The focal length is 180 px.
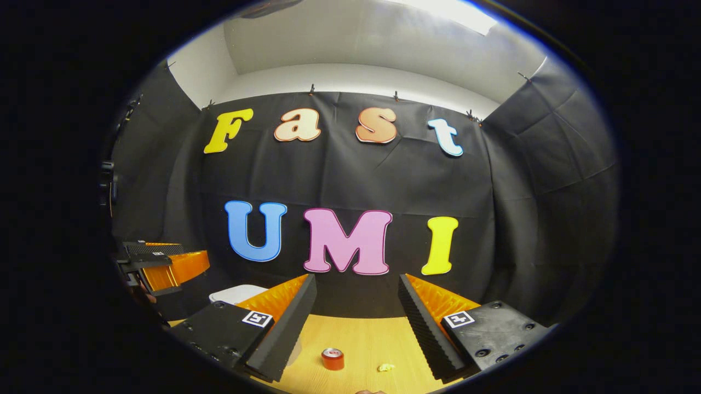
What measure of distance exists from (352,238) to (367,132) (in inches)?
24.26

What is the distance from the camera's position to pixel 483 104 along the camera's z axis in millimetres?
1376

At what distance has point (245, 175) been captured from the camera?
2.287 ft

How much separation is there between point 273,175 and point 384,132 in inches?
24.75

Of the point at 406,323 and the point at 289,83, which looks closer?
the point at 406,323

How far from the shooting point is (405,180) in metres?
0.80

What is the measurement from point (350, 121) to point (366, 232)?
2.211ft

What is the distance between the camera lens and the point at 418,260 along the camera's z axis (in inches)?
28.44

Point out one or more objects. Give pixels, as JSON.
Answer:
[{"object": "small yellow crumpled paper", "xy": [386, 367]}, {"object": "bin", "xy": [235, 294]}, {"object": "can", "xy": [332, 359]}]

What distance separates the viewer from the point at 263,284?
0.69 metres

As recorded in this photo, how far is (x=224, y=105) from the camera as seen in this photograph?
67.8cm

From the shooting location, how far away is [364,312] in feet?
2.25

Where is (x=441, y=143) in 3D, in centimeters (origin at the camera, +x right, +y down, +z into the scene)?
(53.3, -39.6, 90.4)

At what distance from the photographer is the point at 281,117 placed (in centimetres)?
78.3

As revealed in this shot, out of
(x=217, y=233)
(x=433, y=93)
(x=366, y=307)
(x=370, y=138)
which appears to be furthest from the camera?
(x=433, y=93)

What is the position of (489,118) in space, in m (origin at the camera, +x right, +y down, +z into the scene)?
(1.230, -0.850, 1.032)

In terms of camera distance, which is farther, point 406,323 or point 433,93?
point 433,93

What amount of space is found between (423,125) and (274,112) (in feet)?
2.90
